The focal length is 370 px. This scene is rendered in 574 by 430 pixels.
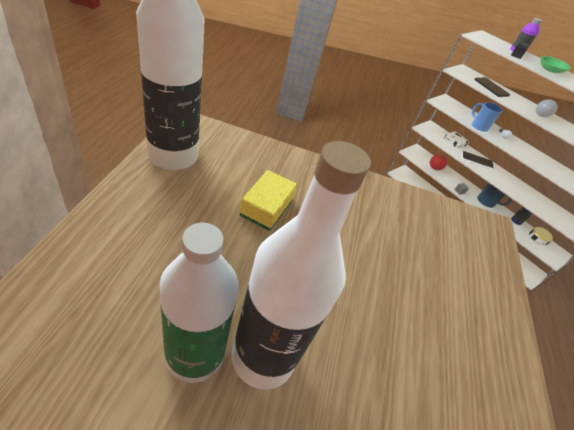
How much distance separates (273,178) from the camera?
0.600 metres

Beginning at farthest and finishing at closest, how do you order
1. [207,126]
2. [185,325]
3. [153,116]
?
[207,126] → [153,116] → [185,325]

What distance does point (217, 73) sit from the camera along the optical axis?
2543 mm

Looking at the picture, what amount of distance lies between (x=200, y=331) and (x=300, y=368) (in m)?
0.176

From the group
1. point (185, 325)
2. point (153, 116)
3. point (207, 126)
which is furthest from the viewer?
point (207, 126)

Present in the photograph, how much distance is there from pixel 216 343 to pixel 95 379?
151mm

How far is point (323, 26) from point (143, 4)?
1670 millimetres

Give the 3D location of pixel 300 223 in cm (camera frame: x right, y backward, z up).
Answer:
(0.8, -25.9, -0.6)

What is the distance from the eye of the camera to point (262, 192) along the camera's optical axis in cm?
57.3

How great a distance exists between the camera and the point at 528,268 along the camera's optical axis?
72.78 inches

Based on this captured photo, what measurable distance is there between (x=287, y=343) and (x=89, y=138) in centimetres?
188.2

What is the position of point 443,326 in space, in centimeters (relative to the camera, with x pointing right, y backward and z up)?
(21.1, -52.4, -15.2)

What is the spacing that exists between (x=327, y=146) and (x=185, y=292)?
0.158 m

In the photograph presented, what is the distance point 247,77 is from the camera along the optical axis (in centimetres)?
258.2

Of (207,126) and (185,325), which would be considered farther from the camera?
(207,126)

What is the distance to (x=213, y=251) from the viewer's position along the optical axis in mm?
266

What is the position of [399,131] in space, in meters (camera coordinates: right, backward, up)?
(0.727, -2.490, 0.548)

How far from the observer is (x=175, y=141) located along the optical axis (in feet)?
1.896

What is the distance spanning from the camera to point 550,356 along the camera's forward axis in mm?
1540

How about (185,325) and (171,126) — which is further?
(171,126)

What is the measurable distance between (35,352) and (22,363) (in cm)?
1.4

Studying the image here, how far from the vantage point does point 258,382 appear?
39.8 centimetres
